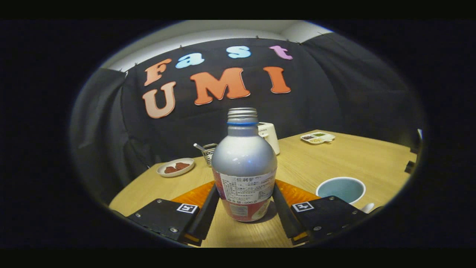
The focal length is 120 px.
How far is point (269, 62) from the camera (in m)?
0.61
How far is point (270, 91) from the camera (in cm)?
65.7
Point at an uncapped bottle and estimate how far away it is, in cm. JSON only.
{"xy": [243, 167], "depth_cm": 9.4}
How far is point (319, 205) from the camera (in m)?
0.06
